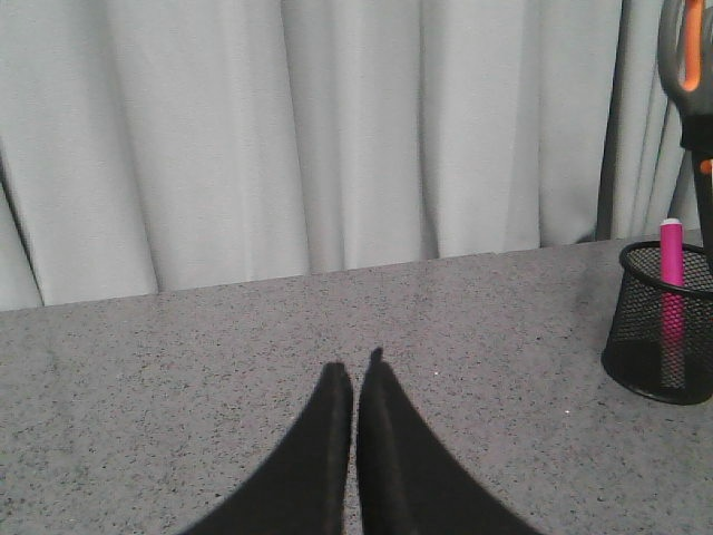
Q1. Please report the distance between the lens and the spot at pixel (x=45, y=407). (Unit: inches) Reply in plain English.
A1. By my estimate, the spot at pixel (x=45, y=407) is 16.1 in from the camera.

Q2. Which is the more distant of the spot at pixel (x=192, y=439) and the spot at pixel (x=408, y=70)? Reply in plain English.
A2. From the camera's viewpoint, the farther of the spot at pixel (x=192, y=439) and the spot at pixel (x=408, y=70) is the spot at pixel (x=408, y=70).

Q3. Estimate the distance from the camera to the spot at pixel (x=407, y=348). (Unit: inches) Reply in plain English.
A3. The distance between the lens and the spot at pixel (x=407, y=348) is 18.8 in.

